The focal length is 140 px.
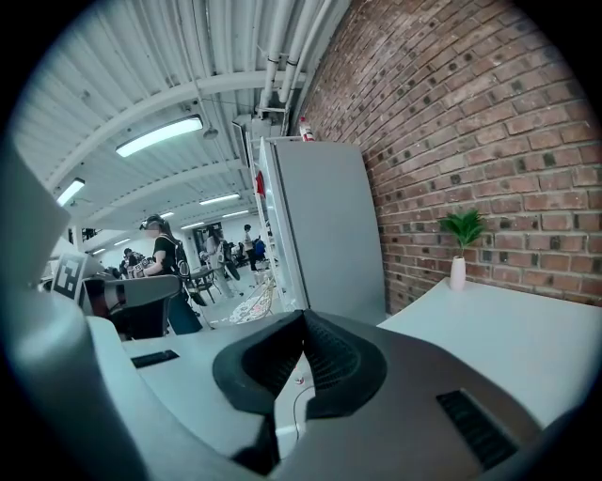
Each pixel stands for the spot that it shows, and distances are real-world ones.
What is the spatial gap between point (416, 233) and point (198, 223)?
15.725 feet

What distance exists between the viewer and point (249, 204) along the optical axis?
3.851 m

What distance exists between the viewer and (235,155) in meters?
2.539

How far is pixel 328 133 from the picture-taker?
3.418ft

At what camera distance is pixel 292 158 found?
59.4cm

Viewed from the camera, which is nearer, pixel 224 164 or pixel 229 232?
pixel 224 164

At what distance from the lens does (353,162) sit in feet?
2.276

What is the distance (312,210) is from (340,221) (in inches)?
6.03

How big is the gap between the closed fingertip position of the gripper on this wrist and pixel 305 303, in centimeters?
57.3

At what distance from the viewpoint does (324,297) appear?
0.659 meters

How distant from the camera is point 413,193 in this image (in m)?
0.555

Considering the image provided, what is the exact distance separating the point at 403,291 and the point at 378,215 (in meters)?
0.492

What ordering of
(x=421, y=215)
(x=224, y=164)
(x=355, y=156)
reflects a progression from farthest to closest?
1. (x=224, y=164)
2. (x=355, y=156)
3. (x=421, y=215)

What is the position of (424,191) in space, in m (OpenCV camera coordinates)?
(0.536, -0.219, 0.498)

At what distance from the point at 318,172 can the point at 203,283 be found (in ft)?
10.767

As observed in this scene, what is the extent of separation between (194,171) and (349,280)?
3.658m

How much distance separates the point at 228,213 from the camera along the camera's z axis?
3838 mm

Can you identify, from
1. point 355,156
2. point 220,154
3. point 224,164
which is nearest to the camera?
point 355,156

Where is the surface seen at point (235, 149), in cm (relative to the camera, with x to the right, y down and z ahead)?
(-135.3, -179.5, 236.1)

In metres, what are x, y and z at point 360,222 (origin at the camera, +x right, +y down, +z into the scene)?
(0.298, -0.096, 0.711)

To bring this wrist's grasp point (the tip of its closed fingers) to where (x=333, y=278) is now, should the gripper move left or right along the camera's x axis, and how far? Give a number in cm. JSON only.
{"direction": "right", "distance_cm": 15.1}

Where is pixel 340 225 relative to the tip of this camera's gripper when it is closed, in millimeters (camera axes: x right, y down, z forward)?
(187, -123, 567)

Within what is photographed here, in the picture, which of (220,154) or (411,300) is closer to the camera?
(411,300)

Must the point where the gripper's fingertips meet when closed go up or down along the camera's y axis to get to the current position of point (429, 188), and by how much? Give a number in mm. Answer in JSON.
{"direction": "up", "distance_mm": 278}

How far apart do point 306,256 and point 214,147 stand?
112.41 inches

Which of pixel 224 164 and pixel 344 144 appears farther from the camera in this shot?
pixel 224 164

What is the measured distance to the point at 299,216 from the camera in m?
0.610
